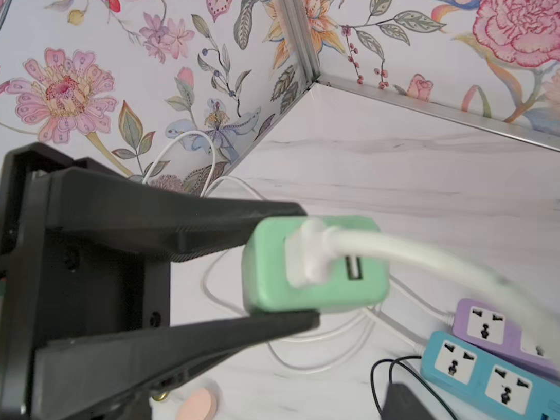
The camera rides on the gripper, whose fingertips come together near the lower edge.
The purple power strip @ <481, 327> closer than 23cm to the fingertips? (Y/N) N
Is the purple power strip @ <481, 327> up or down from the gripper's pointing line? down
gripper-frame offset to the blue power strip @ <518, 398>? right 25.4cm, down 21.8cm and forward 17.1cm
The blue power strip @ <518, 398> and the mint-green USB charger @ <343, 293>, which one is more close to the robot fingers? the mint-green USB charger
